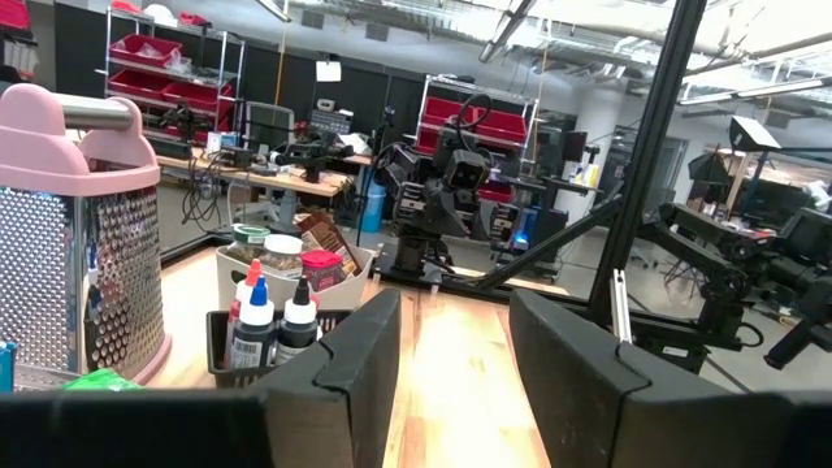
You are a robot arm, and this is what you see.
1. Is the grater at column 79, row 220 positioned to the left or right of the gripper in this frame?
left
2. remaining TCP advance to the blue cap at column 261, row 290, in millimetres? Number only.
231
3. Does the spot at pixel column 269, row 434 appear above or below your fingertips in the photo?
below
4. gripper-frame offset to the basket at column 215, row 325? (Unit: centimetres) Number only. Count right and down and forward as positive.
-20, 15, 24
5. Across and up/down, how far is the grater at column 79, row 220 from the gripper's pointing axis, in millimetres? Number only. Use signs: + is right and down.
-258, 36
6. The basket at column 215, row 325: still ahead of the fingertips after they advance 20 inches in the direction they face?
no
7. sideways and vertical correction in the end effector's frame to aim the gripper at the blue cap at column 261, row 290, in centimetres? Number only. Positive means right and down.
-15, 11
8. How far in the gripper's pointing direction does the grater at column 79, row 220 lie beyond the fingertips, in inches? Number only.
8
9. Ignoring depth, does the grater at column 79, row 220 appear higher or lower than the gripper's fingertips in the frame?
higher
